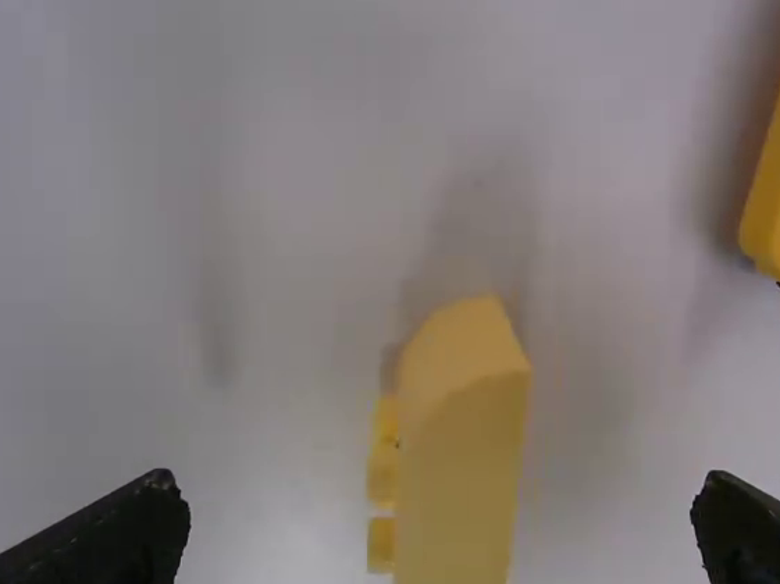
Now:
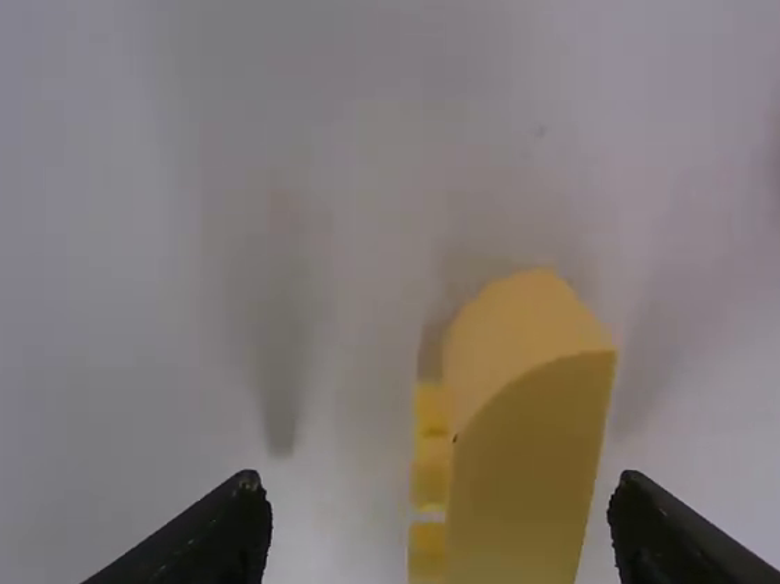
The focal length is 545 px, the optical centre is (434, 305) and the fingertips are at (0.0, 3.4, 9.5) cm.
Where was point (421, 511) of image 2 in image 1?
[379, 508]
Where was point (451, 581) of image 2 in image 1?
[402, 569]
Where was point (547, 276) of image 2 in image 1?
[487, 304]
